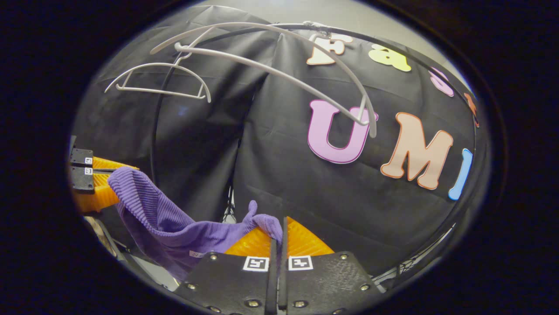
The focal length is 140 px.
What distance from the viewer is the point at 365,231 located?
47.0 centimetres

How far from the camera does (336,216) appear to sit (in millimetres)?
537

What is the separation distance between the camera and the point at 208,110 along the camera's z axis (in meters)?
0.537

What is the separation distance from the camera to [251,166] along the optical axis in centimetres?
72.8

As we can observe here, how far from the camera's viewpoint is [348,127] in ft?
1.699

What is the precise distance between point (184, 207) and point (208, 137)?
44.8cm

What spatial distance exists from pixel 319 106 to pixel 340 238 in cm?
70.2

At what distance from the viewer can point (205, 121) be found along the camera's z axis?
0.556 m

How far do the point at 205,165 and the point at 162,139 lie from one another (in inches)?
11.15

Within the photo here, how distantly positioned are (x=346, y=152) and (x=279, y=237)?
516 mm

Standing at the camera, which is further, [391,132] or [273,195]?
[273,195]

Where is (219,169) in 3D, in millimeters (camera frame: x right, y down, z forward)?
(-328, 51, 694)

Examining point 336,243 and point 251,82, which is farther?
point 251,82

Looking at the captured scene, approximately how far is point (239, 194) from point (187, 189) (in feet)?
0.978

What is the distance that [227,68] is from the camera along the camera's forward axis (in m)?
0.469

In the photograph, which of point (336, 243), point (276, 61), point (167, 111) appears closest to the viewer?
point (167, 111)

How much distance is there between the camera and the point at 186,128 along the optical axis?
493 millimetres

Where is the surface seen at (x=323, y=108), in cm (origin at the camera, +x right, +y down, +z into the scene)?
(19.1, -26.4, 56.5)

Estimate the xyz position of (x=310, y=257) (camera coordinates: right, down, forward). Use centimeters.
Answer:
(1.8, 6.5, 6.3)

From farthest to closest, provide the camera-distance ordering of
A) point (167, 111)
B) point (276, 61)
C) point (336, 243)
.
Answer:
1. point (276, 61)
2. point (336, 243)
3. point (167, 111)

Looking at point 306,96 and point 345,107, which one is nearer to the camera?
point 345,107

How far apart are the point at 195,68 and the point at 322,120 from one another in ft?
1.976

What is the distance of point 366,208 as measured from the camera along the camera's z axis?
18.82 inches
